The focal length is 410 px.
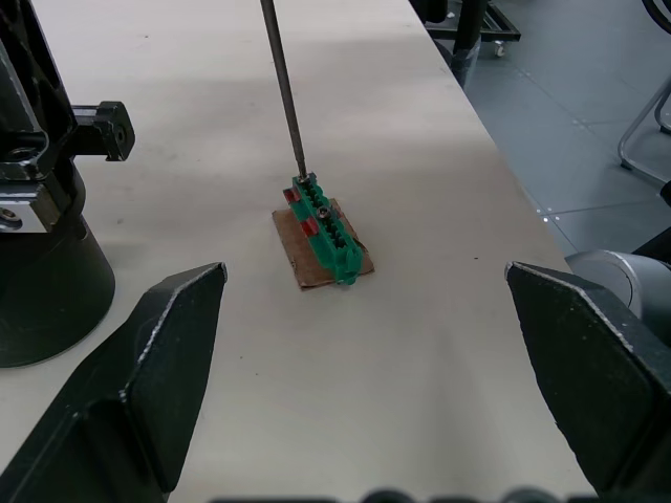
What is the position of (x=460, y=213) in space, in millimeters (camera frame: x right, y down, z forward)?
(53, -15, 174)

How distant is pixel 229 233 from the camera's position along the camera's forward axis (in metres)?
0.16

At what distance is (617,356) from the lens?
64 millimetres

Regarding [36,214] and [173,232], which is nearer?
[36,214]

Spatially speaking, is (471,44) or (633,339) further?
(471,44)

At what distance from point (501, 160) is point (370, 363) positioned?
126mm

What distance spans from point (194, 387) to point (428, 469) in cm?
6.6

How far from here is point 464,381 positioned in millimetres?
125

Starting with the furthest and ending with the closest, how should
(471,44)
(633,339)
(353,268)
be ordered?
(471,44) → (353,268) → (633,339)

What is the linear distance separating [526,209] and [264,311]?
0.12 m

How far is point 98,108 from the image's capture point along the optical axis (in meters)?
0.10

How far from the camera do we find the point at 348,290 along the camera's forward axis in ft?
0.48

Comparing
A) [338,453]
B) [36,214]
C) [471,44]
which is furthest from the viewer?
[471,44]

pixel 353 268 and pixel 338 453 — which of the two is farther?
pixel 353 268

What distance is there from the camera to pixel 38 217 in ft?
0.28

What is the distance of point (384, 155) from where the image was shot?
0.20 metres

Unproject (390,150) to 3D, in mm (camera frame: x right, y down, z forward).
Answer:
(28, -48, 204)

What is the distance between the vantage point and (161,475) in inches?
2.62

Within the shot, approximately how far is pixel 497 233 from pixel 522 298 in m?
0.08

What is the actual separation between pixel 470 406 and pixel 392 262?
2.25 inches

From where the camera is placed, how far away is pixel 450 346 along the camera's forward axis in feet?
0.43

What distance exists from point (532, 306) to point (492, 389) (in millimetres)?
46

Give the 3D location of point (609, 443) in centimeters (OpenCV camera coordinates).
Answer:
(4.4, 3.1, 6.6)
